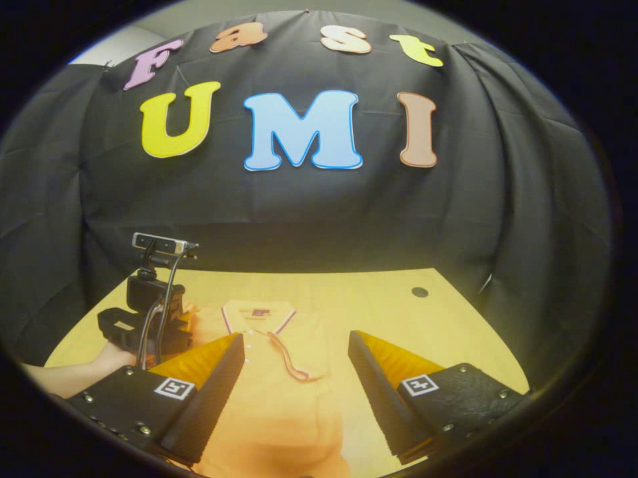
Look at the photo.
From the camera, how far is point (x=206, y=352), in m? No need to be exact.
roughly 0.10 metres
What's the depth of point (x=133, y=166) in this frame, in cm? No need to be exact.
roughly 49 centimetres
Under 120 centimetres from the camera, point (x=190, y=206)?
yes
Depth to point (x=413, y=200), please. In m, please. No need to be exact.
roughly 0.62 metres
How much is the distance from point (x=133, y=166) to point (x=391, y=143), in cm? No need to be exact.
roughly 88 centimetres
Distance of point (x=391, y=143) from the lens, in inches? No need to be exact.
roughly 21 inches
